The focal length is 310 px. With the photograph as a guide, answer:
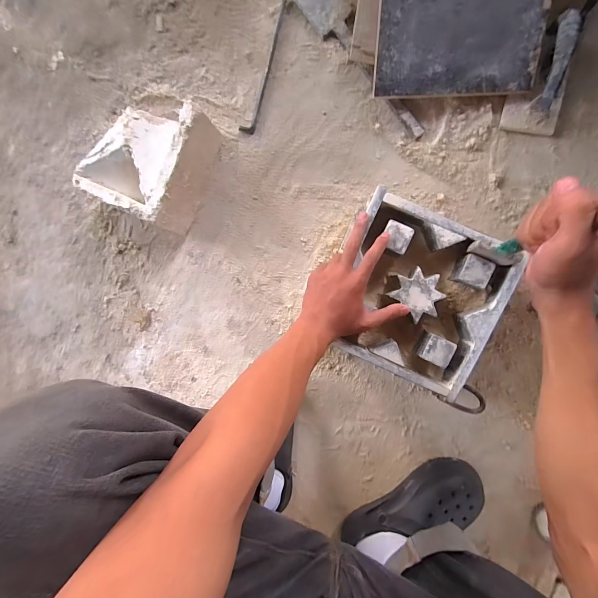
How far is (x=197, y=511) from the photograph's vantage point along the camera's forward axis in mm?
169

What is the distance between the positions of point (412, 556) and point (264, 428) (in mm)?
384

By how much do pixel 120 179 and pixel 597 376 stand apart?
0.692 m

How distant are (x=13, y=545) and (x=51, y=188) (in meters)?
0.702

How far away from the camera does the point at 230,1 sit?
57.9 cm

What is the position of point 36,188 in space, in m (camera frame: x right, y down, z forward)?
(-0.532, -0.222, 0.647)

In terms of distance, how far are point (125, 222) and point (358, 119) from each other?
48.3cm

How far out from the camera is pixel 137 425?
0.217 meters

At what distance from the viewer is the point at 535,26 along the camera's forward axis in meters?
0.477

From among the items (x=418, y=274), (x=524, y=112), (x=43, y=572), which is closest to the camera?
(x=43, y=572)

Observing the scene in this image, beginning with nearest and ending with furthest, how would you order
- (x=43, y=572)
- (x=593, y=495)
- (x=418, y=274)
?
1. (x=43, y=572)
2. (x=593, y=495)
3. (x=418, y=274)

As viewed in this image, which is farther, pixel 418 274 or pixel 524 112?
pixel 524 112

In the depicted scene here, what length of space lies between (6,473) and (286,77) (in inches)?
25.24

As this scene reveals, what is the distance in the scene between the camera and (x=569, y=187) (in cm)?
24.3

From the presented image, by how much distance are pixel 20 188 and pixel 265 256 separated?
528mm

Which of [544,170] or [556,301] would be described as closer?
[556,301]

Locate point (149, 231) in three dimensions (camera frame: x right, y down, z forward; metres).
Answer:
(-0.291, -0.130, 0.617)

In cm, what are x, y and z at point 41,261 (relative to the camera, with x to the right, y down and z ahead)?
(-52.7, -7.4, 64.9)

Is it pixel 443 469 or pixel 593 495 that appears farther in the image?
pixel 443 469

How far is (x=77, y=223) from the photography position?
639 mm

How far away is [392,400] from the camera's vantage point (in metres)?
0.569

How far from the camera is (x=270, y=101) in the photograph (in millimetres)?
568

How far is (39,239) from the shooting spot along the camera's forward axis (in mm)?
648
